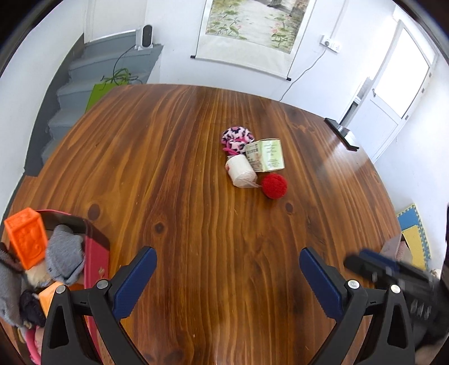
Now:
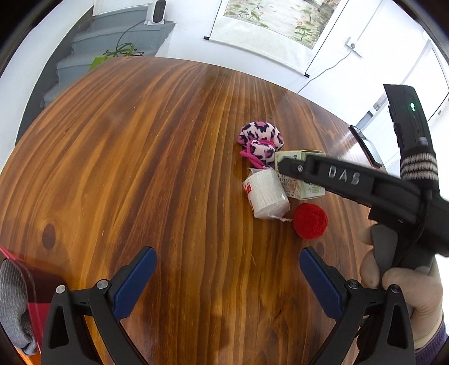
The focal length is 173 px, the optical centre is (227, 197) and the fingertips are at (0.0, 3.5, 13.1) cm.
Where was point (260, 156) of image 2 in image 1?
[235, 149]
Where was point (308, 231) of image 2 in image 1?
[273, 193]
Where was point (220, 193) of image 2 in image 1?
[211, 174]
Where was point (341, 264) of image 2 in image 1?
[311, 220]
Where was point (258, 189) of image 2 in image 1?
[233, 167]
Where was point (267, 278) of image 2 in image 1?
[246, 224]
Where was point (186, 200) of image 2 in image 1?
[189, 179]
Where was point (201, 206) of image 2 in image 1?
[199, 182]
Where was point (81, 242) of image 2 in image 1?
[121, 211]
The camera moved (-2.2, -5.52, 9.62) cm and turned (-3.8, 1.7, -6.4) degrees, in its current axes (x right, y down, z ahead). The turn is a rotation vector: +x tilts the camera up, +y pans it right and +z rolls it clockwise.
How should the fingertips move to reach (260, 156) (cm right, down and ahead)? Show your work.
In image 1: (235, 149)
Lens distortion: small
Corrected for the turn = (235, 149) rotated by (3.8, -1.7, 6.4) degrees = (236, 137)
Parallax in x = 236 - 260 = -24 px
Pixels from centre = 236 - 227 = 9 px
Depth = (focal length * move right - pixels from centre * move ahead) / parallax = (173 * (-2.2) - 9 * 9.62) / (-24) = (-380.6 - 86.58) / (-24) = -467.18 / (-24) = 19.5 cm
Right of the camera ≈ 3.9 cm
Down from the camera ≈ -4.7 cm
Offset = (right, down, depth) - fingertips = (3.9, -4.7, 19.5) - (0.0, 3.5, 13.1) = (3.9, -8.2, 6.4) cm
Between the fingers? no
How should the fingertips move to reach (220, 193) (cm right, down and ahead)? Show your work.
In image 1: (211, 174)
Lens distortion: small
Corrected for the turn = (211, 174) rotated by (3.8, -1.7, 6.4) degrees = (209, 160)
Parallax in y = 160 - 193 = -33 px
Pixels from centre = 160 - 197 = -37 px
Depth = (focal length * move down - pixels from centre * move ahead) / parallax = (173 * (-5.52) - (-37) * 9.62) / (-33) = (-954.96 - (-355.94)) / (-33) = -599.02 / (-33) = 18.2 cm
Right of the camera = (x - centre x) * depth / focal length = (220 - 227) * 18.2 / 173 = -0.7 cm
Down from the camera = (y - centre y) * depth / focal length = (193 - 197) * 18.2 / 173 = -0.4 cm
Offset = (right, down, depth) - fingertips = (-0.7, -0.4, 18.2) - (0.0, 3.5, 13.1) = (-0.7, -3.9, 5.1) cm
Between the fingers? no
